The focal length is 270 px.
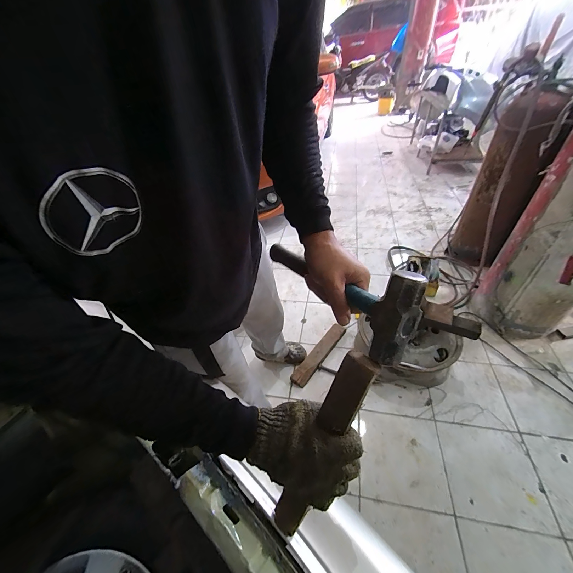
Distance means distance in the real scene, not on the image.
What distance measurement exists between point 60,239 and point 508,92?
6.670 feet

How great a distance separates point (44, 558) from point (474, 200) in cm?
221.7

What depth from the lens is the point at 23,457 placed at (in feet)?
2.099

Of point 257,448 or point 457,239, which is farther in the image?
point 457,239

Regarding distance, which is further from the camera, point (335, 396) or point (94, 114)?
point (335, 396)

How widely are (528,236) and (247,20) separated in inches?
58.21

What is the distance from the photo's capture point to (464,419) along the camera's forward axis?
44.70 inches

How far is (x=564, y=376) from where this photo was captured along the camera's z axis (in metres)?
1.275

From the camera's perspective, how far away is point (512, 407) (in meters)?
1.170

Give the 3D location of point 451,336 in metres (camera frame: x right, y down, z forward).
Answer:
(0.739, 0.225, 1.194)

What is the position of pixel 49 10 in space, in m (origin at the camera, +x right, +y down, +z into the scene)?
(-0.127, -0.147, 0.142)

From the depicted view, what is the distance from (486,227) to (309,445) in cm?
165.4

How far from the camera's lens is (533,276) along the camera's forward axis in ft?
4.021

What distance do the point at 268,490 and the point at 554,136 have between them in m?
1.571

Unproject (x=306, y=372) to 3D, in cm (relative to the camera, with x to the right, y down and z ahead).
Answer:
(10.0, 42.1, 131.0)

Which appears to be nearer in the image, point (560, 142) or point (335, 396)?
point (335, 396)

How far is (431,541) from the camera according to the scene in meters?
0.878

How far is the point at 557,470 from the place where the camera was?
100.6 cm

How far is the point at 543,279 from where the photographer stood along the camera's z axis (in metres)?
1.195

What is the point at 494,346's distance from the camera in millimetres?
1405

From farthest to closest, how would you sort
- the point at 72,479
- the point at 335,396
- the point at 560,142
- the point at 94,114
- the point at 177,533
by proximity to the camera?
the point at 560,142
the point at 72,479
the point at 177,533
the point at 335,396
the point at 94,114

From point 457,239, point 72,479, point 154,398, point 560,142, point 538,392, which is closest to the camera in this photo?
point 154,398

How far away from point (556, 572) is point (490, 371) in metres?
0.676
